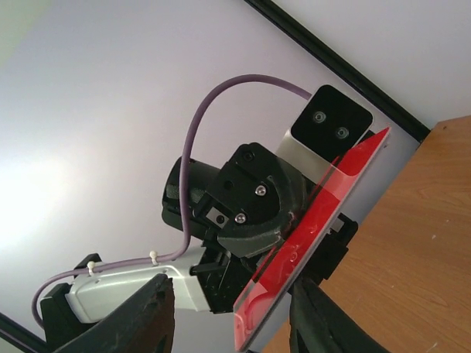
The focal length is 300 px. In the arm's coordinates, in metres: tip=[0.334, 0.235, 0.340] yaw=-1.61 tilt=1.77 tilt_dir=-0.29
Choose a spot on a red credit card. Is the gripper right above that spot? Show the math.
Red credit card: pixel (281, 266)
Where the gripper would land: (260, 306)
Error right in the image ≈ 0.012 m
Error up in the image ≈ 0.012 m
Image right, in the arm's axes = (cos(yaw), sin(yaw)) = (cos(-1.61), sin(-1.61)) = (-0.039, -0.999)
Image up, in the arm's axes = (-sin(yaw), cos(yaw)) = (0.999, -0.039)
Move = error right * image right + error up * image up = 0.012 * (-0.039, -0.999) + 0.012 * (0.999, -0.039) = (0.012, -0.012) m
Target = tip + move = (0.334, 0.235) + (0.012, -0.012) = (0.346, 0.223) m
Distance to move = sqrt(0.012^2 + (-0.012)^2) = 0.017 m
Lined up (within 0.02 m)? 0.017 < 0.02, so yes
